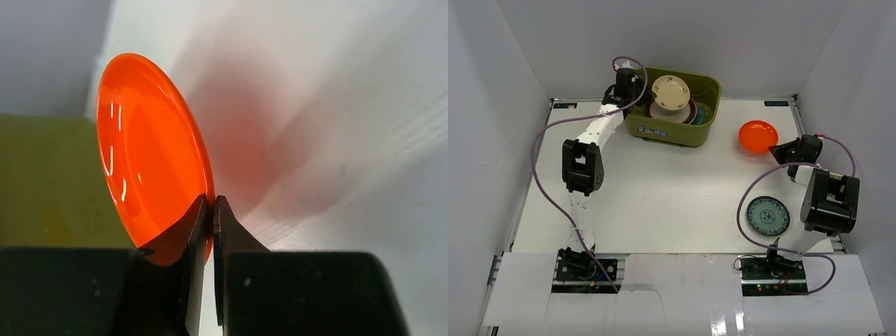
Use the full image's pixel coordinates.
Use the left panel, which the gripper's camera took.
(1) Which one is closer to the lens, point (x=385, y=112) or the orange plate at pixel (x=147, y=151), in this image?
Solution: point (x=385, y=112)
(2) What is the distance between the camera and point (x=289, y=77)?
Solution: around 7.1 inches
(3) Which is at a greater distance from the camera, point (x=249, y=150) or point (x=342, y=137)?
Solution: point (x=249, y=150)
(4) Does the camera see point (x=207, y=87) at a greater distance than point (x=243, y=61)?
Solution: yes
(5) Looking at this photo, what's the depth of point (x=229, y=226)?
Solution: around 3.9 inches
